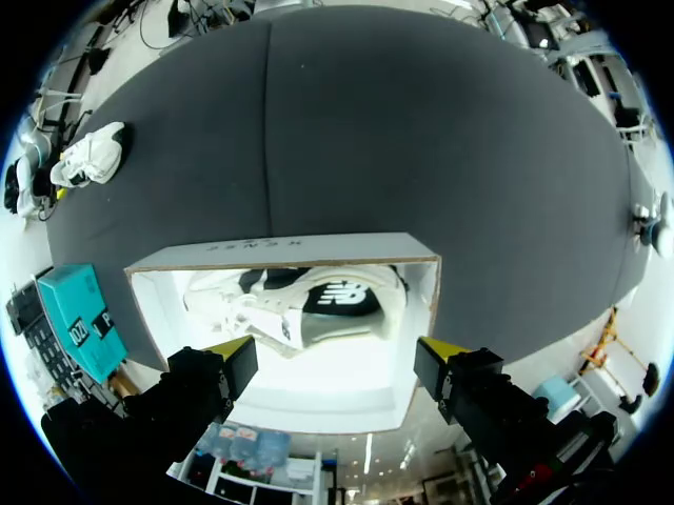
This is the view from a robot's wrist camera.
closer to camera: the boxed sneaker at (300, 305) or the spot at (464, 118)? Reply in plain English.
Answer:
The boxed sneaker at (300, 305) is nearer.
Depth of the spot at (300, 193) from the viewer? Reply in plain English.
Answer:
Roughly 26.3 centimeters.
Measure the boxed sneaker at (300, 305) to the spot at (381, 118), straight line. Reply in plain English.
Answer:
Estimated: 23.5 centimeters.
